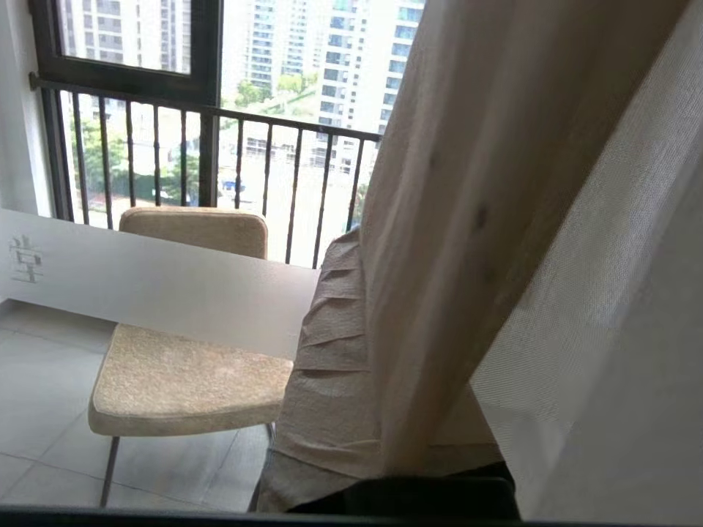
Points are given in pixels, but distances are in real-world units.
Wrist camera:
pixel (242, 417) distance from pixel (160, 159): 4.2 ft
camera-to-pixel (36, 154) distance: 6.8 ft
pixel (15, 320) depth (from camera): 7.2 ft
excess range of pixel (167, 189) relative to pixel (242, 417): 2.4 ft
